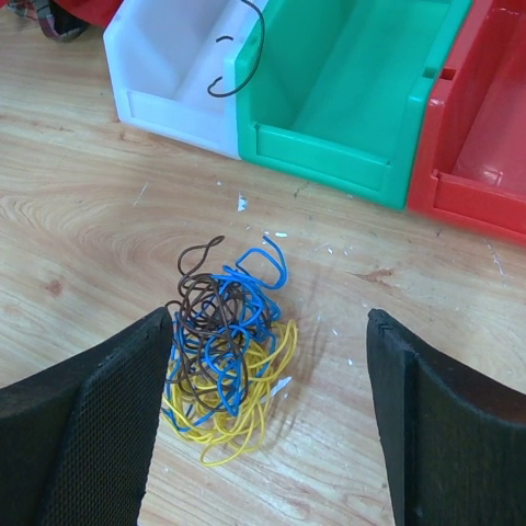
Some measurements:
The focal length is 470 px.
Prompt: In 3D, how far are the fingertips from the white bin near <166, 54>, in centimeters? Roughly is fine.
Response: 31 cm

